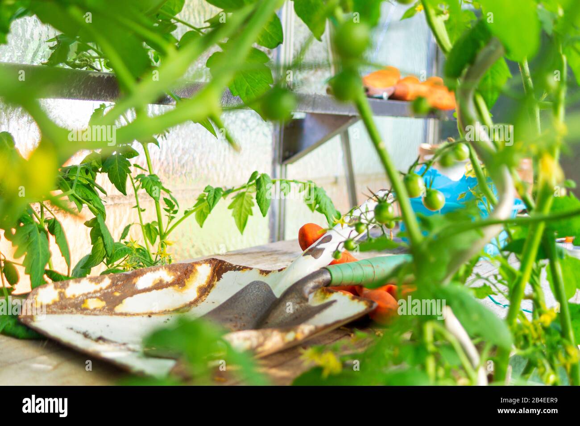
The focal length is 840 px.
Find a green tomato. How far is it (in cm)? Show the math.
Pixel: (352, 39)
Opposite edges: (338, 54), (365, 23)
Apparent size = √((365 - 338)² + (54 - 23)²) = 41 px
Actual size ≈ 2.0 cm
Depth = focal length · actual size / apparent size = 840 · 2.0 / 41 = 41.0 cm
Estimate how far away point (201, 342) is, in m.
0.38
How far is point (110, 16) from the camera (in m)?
0.43
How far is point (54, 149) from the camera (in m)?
0.39
